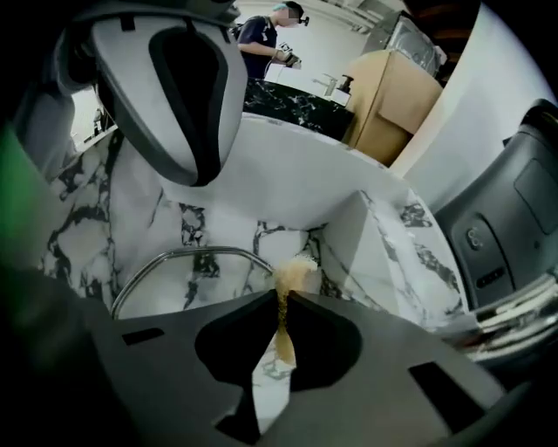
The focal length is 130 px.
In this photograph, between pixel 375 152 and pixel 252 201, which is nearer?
pixel 252 201

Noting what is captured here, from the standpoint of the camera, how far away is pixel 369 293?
0.395 feet

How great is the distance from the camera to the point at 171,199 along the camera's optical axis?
21.1cm

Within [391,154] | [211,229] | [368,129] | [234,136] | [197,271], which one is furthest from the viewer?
[391,154]

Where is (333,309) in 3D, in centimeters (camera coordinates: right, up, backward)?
(3.1, -5.1, -6.9)

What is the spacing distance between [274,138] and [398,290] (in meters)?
0.201

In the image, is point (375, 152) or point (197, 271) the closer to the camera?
point (197, 271)

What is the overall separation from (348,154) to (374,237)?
0.102m

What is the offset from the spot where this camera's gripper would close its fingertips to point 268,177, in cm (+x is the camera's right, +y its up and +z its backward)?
(-1.1, 12.0, -6.9)

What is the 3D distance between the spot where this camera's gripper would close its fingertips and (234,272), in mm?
107

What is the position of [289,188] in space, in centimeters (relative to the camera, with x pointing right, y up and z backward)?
(1.0, 5.6, -18.9)

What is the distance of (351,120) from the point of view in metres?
0.444

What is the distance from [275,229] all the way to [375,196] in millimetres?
184

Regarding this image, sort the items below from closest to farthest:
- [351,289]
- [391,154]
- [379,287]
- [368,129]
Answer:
[379,287]
[351,289]
[368,129]
[391,154]

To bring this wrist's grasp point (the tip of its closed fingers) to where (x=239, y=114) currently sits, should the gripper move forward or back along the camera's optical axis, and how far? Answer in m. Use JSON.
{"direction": "back", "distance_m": 0.042}

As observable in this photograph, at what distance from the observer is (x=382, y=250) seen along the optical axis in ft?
0.393

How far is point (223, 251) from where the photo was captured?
202 millimetres

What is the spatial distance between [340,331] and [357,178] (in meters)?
0.178

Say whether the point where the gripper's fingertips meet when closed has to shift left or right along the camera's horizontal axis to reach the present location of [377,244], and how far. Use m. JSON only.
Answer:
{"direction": "right", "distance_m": 0.114}

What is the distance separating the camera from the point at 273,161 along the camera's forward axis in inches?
6.09

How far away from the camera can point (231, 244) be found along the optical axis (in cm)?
21.3

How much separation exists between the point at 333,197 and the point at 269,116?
0.517 m

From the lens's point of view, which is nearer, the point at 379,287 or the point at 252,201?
the point at 379,287

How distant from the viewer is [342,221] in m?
0.205

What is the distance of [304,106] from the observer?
422 millimetres

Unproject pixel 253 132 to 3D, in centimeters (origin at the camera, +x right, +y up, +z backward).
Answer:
(-3.1, 10.3, -12.4)

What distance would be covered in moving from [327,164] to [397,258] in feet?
0.452
